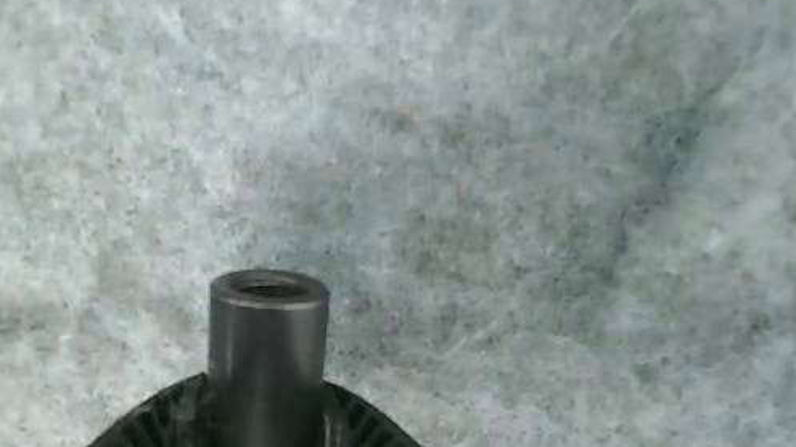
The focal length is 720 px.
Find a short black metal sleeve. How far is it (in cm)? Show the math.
Location: (266, 341)
Edge pixels: (209, 388), (324, 395)
Span in the image = √((324 - 209)² + (395 - 388)²) = 115 px
Physical span ≈ 1.8 cm
Distance = focal length · physical span / span in the image = 720 · 1.8 / 115 = 11.3 cm
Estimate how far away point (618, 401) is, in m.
0.14
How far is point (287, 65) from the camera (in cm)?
12.9
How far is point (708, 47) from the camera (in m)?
0.12
